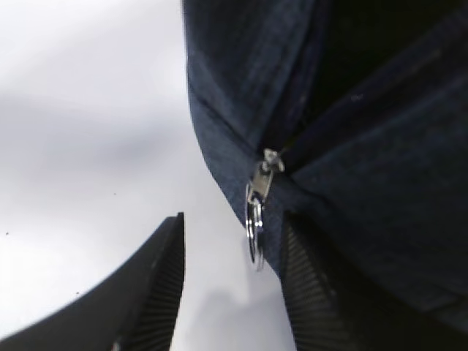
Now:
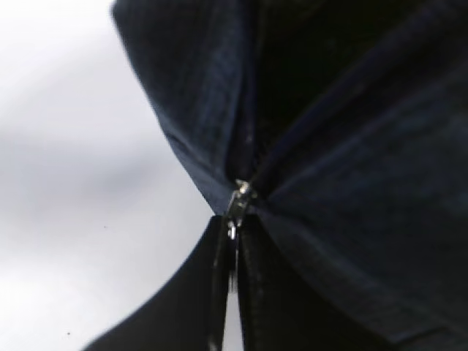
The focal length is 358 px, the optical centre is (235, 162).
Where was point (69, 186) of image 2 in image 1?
[74, 157]
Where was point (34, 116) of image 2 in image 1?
[39, 85]
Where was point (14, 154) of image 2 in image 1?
[18, 122]
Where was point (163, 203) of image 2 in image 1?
[169, 179]
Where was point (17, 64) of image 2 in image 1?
[22, 32]
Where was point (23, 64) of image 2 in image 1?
[28, 32]
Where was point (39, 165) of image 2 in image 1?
[43, 134]
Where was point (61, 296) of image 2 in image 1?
[64, 263]
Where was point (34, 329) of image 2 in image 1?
[37, 294]
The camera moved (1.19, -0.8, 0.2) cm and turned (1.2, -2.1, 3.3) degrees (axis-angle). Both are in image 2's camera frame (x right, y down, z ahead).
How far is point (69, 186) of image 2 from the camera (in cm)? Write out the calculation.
Match in image 1: (74, 157)
Lens distortion: small
With the camera's turn undone = (74, 157) rotated by (-1.2, 2.1, -3.3) degrees = (90, 173)
Disparity in x = 90 - 69 = 21 px
Pixels from centre = 90 - 235 = -145 px
Depth = (focal length × move right - pixels from centre × move ahead) / disparity = (358 × 1.19 - (-145) × 0.2) / 21 = (426.02 - (-29)) / 21 = 455.02 / 21 = 21.7 cm
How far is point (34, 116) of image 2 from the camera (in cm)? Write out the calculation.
Match in image 1: (39, 85)
Lens distortion: small
With the camera's turn undone = (39, 85) rotated by (-1.2, 2.1, -3.3) degrees = (53, 105)
Disparity in x = 53 - 34 = 19 px
Pixels from centre = 53 - 235 = -182 px
Depth = (focal length × move right - pixels from centre × move ahead) / disparity = (358 × 1.19 - (-182) × 0.2) / 19 = (426.02 - (-36.4)) / 19 = 462.42 / 19 = 24.3 cm
